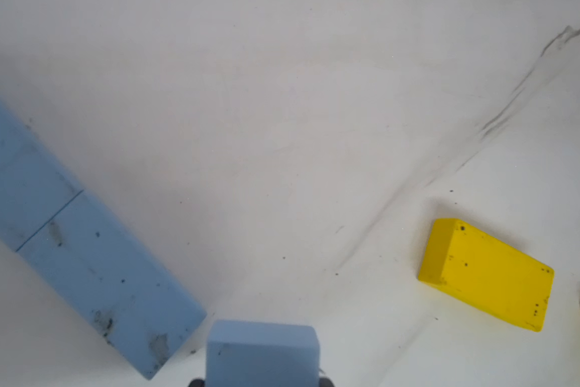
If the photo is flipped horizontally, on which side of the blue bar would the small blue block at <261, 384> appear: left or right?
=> left
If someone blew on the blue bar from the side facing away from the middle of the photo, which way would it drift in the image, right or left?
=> right
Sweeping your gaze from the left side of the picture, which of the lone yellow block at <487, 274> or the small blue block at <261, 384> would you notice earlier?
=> the small blue block
